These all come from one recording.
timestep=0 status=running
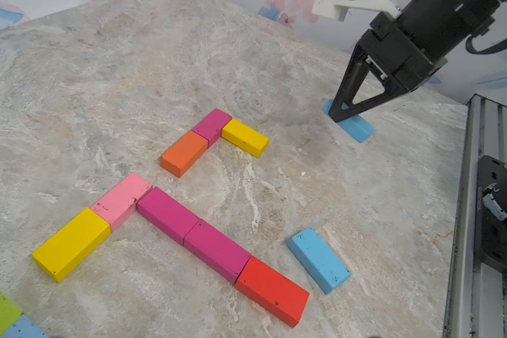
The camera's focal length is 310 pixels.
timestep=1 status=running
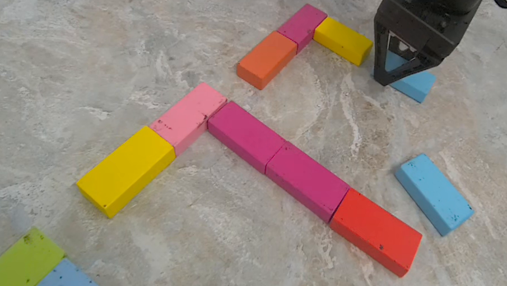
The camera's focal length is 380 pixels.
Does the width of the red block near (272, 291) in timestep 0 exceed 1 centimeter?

yes

